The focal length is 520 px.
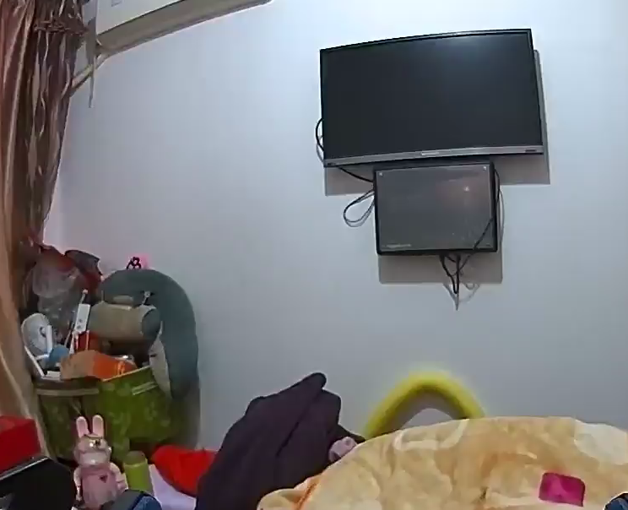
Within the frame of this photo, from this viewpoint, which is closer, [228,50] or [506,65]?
[506,65]

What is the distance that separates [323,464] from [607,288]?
43.06 inches

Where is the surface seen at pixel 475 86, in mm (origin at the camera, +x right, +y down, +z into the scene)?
(502, -565, 1587)

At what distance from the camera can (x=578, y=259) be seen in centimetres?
153.7

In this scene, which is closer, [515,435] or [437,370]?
[515,435]

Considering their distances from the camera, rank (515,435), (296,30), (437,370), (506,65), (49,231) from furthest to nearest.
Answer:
(49,231)
(296,30)
(437,370)
(506,65)
(515,435)

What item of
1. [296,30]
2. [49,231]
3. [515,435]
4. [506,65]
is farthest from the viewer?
[49,231]

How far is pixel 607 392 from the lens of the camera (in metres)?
1.496

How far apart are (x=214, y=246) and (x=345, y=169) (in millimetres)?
585

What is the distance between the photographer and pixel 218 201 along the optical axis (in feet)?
6.565

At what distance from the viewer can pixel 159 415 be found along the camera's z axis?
6.005ft

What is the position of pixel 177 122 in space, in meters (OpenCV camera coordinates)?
(-0.566, -0.558, 2.075)

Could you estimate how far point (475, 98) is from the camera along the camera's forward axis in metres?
1.588

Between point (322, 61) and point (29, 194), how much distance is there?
1.379m

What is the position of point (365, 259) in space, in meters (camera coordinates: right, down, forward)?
(0.177, 0.015, 1.797)

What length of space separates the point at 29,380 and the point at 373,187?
145.4cm

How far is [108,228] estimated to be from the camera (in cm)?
220.0

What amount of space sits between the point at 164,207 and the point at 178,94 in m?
0.475

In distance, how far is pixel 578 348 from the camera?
60.49 inches

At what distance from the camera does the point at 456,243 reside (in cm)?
161.1

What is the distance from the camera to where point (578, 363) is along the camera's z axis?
1535 mm

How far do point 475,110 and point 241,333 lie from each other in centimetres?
116.2

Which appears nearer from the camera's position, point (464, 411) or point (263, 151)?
point (464, 411)
